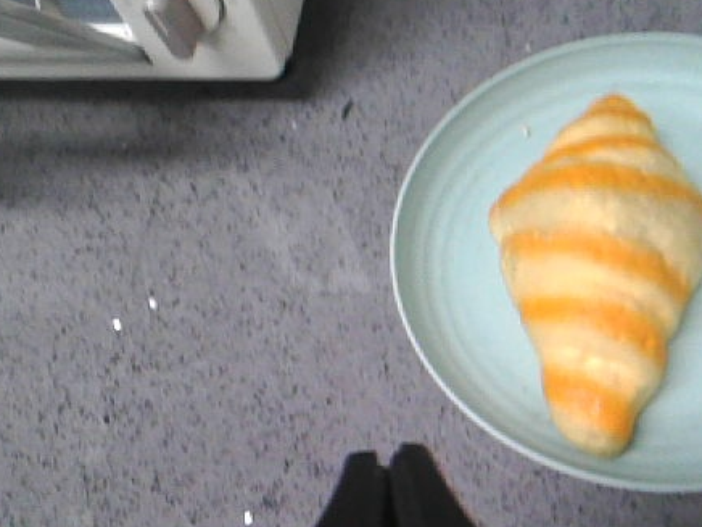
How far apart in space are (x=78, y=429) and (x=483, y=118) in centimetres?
22.1

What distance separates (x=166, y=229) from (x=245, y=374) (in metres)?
0.088

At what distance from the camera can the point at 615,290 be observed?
274 mm

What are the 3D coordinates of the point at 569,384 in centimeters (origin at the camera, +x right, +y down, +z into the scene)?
(7.8, 4.3, 27.6)

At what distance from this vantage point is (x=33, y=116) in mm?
433

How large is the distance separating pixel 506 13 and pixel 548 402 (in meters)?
0.211

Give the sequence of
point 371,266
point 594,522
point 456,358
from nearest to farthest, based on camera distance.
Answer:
point 594,522 → point 456,358 → point 371,266

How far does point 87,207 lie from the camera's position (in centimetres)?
39.7

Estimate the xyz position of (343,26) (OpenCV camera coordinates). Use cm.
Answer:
(-0.3, -12.3, 41.9)

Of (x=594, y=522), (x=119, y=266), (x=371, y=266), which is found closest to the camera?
(x=594, y=522)

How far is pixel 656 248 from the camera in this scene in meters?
0.278

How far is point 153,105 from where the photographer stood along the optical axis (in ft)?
1.375

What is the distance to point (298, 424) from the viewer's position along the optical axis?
1.058 feet

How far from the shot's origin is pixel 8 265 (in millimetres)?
390

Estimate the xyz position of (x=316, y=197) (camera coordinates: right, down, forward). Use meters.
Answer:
(-0.016, -0.031, 0.373)

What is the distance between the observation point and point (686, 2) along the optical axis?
37.9 cm

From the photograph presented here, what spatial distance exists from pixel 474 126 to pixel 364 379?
0.122 meters

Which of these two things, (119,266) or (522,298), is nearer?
(522,298)

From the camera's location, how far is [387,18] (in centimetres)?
41.5

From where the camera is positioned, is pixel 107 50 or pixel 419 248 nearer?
pixel 419 248

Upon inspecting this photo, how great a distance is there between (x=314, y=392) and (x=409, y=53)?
18.0 centimetres

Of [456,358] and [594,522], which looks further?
[456,358]

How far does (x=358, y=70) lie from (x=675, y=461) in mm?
240
